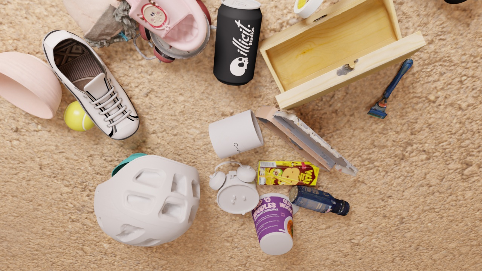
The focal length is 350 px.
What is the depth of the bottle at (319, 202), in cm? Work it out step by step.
Edge pixels: (289, 192), (349, 210)
True span parallel to the image plane ≈ 16.3 cm
Span in pixels = √((349 − 289)² + (210 − 192)²) = 63 px
Depth = focal length × true span / span in pixels = 350 × 16.3 / 63 = 90.6 cm
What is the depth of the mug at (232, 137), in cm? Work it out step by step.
Edge pixels: (211, 142), (259, 126)
True span parallel to the image plane ≈ 11.4 cm
Span in pixels = √((259 − 211)² + (142 − 126)²) = 51 px
Depth = focal length × true span / span in pixels = 350 × 11.4 / 51 = 78.2 cm
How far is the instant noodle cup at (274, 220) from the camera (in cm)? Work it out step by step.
Edge pixels: (271, 193), (274, 255)
True span parallel to the image plane ≈ 16.2 cm
Span in pixels = √((274 − 271)² + (255 − 193)²) = 62 px
Depth = focal length × true span / span in pixels = 350 × 16.2 / 62 = 91.5 cm
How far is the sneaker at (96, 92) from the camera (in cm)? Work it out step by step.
Edge pixels: (50, 31), (131, 136)
True span parallel to the image plane ≈ 25.5 cm
Span in pixels = √((131 − 50)² + (136 − 31)²) = 133 px
Depth = focal length × true span / span in pixels = 350 × 25.5 / 133 = 67.1 cm
